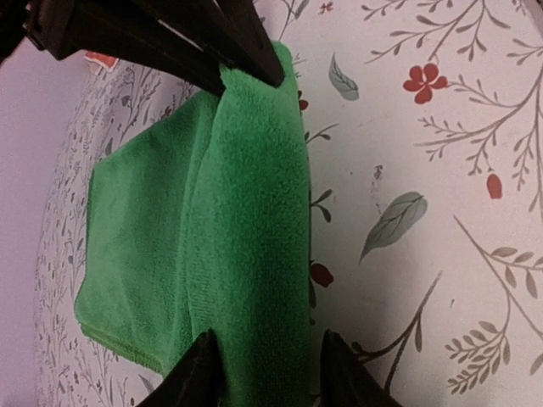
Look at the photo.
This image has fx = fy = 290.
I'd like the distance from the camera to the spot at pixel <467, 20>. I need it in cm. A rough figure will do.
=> Depth: 9 cm.
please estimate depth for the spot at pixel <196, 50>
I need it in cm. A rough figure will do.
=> Maybe 10 cm.
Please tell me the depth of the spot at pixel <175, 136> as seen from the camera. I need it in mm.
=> 173 mm, roughly.
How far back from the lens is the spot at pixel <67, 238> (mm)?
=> Estimated at 315 mm.
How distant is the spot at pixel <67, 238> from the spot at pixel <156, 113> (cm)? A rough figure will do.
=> I get 23 cm.
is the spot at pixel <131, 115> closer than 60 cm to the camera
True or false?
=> True.
